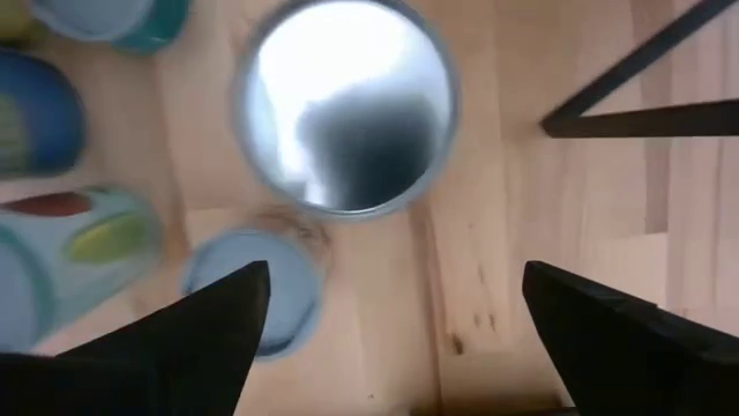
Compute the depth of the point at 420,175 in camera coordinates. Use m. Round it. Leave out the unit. 0.12
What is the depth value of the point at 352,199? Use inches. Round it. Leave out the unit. 5
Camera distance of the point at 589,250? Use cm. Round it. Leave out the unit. 22
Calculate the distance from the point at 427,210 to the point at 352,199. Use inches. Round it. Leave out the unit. 4
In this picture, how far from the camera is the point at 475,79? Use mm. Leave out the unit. 203
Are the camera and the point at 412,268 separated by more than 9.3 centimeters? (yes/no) yes
